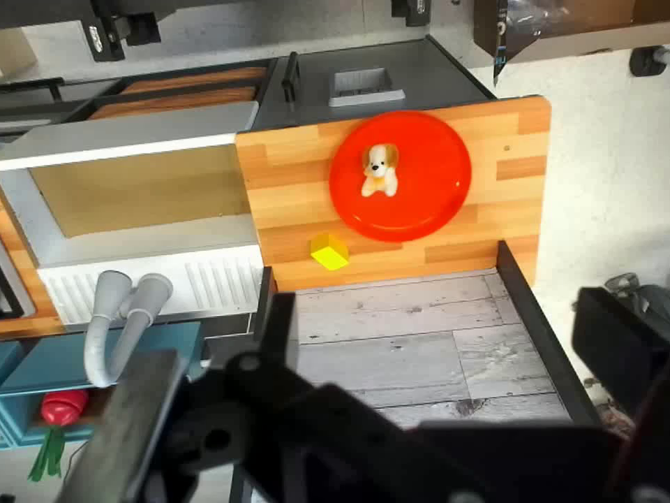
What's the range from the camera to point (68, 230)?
33.6 in
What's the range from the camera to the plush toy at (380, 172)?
23.5 in
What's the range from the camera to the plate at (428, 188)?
25.8 in
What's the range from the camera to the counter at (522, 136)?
24.3 in
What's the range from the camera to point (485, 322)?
25.5 in
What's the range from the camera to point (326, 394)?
3.8 in
